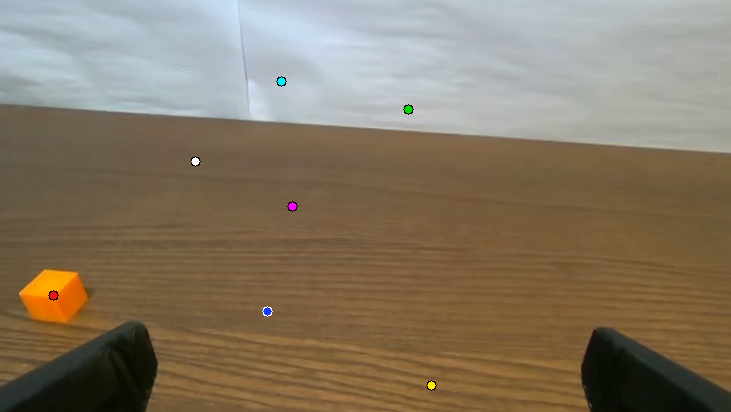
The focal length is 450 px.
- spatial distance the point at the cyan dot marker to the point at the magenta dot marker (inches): 9
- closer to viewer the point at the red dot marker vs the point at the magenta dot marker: point at the red dot marker
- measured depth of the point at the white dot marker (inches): 21
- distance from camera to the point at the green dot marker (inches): 25
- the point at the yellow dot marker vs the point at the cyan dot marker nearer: point at the yellow dot marker
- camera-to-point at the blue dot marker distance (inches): 13
